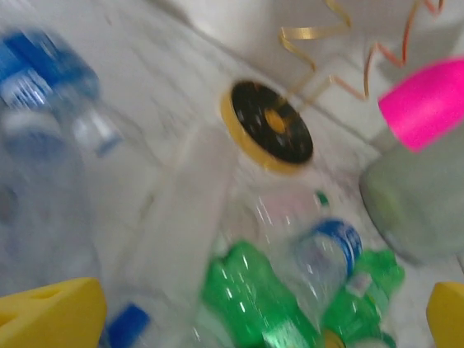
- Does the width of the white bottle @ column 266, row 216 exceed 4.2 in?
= No.
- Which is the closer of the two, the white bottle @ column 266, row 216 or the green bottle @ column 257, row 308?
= green bottle
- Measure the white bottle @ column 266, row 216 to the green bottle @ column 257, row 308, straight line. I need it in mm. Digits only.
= 85
